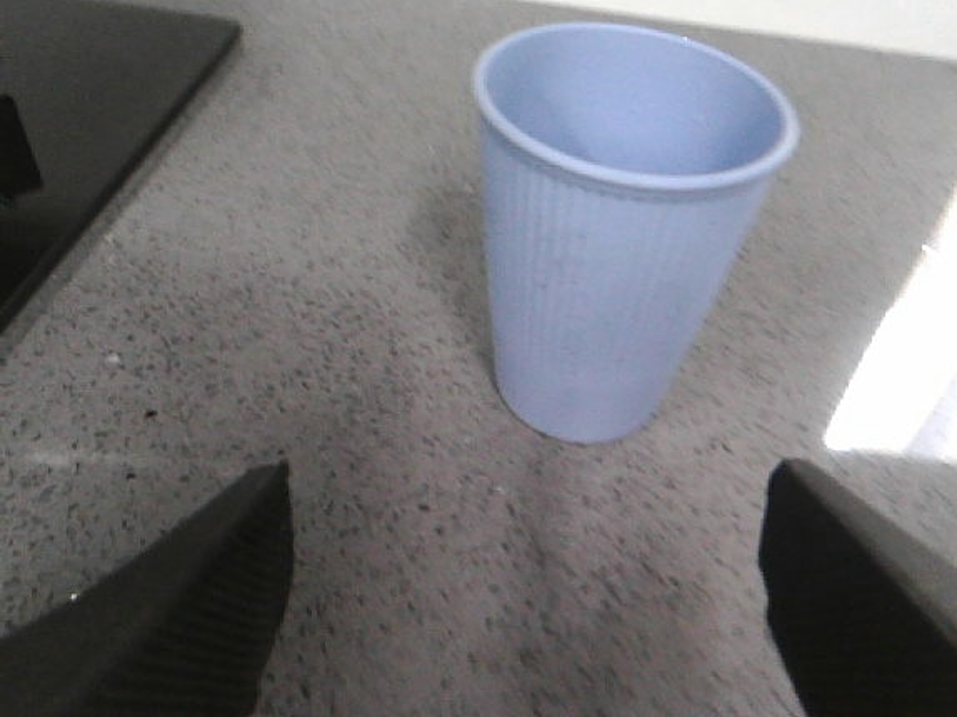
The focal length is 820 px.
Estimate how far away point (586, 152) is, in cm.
25.8
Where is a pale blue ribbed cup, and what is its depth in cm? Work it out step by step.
Pixel: (636, 145)
Opposite edges: (630, 27), (657, 405)
Span in pixels = √((657 − 630)² + (405 − 27)²) = 379 px
True span ≈ 11.5 cm
Depth = focal length × true span ÷ span in pixels = 820 × 11.5 ÷ 379 = 24.9 cm
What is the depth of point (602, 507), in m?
0.243
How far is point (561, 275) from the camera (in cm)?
20.8
